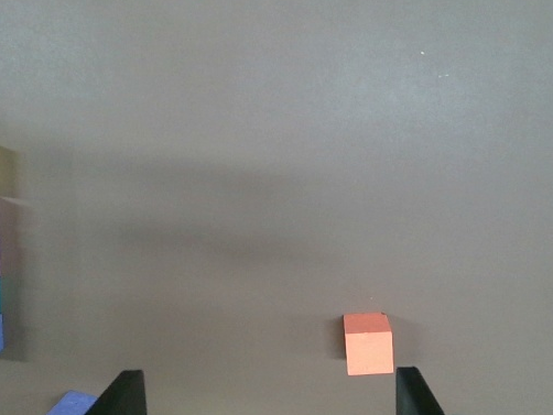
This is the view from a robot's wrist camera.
1. Quick one: is the orange cube at (x=367, y=329) leftward of the tool tip?
No.
2. The orange cube at (x=367, y=329) — depth (inches)? Leave out the unit.
22.1
